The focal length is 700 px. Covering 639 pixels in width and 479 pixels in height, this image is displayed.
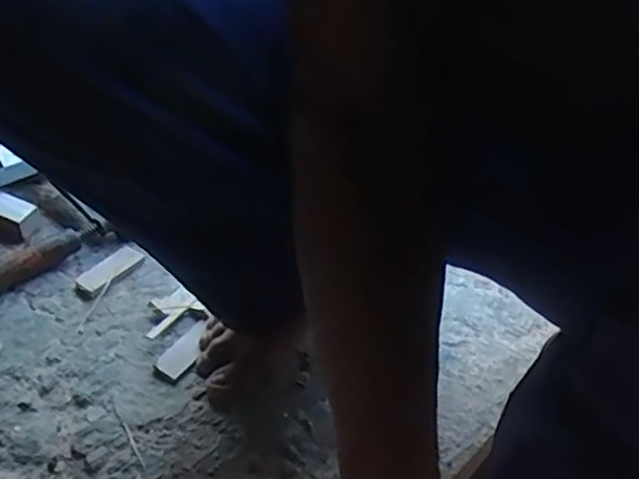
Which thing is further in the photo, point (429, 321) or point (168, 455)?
point (168, 455)

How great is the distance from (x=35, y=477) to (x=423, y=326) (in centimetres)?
38.8

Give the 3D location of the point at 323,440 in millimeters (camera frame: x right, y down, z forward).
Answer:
(3, 173, 599)

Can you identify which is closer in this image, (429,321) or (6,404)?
(429,321)

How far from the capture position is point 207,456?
0.58 meters

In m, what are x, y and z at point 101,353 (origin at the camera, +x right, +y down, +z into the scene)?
(-0.209, 0.109, 0.663)

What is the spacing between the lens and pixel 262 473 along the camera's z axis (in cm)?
57.6

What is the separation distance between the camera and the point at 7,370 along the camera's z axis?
641 millimetres

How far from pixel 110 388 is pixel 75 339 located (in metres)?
0.07

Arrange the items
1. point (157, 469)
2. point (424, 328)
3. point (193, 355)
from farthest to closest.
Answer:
1. point (193, 355)
2. point (157, 469)
3. point (424, 328)

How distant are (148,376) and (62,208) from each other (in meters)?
0.29

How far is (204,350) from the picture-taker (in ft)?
2.17

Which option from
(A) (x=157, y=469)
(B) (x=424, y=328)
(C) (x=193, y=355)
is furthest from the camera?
(C) (x=193, y=355)

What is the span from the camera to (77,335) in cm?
67.9

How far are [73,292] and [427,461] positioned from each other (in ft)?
1.65

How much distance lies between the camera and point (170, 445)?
1.935 feet

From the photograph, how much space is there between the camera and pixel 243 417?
611mm

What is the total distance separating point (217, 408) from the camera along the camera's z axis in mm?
622

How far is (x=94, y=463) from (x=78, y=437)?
32 mm

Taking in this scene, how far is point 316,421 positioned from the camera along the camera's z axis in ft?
2.02

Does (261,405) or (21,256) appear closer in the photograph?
(261,405)

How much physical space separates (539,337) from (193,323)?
0.35 m

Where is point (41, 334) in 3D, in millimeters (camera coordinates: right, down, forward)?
(-273, 93, 679)
